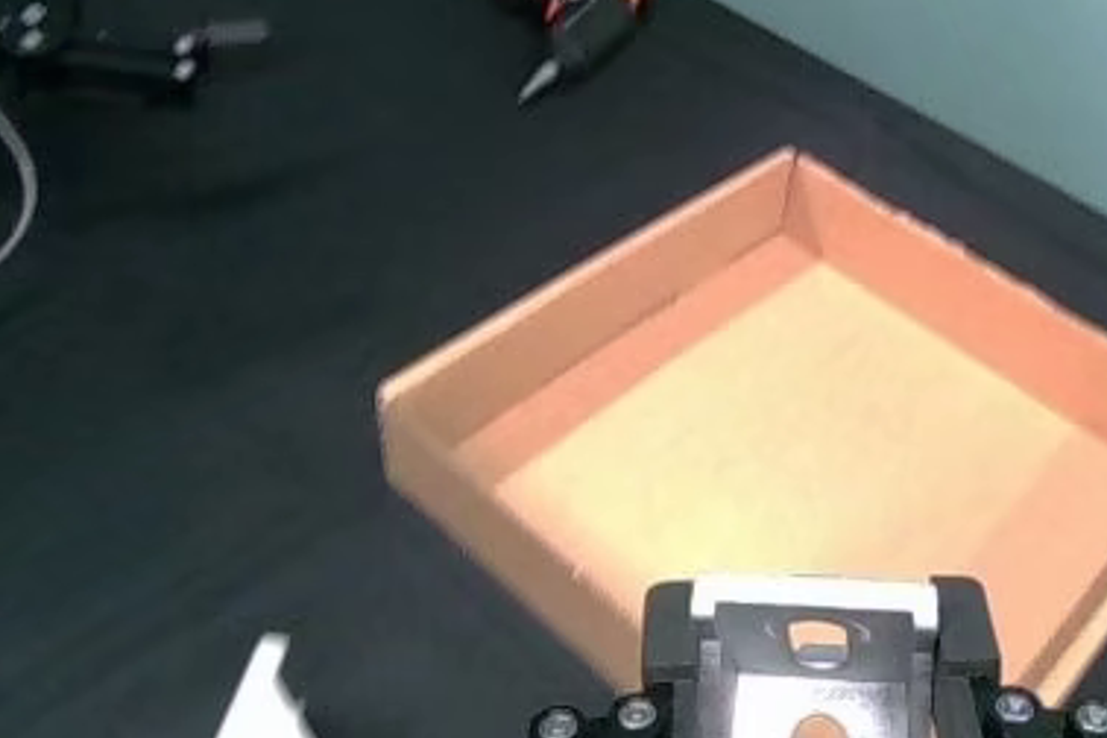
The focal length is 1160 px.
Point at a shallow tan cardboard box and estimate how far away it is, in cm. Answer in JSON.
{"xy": [783, 382], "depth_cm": 42.2}
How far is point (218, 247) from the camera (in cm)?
43.5
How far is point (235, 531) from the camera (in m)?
0.343
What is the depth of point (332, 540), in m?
0.346
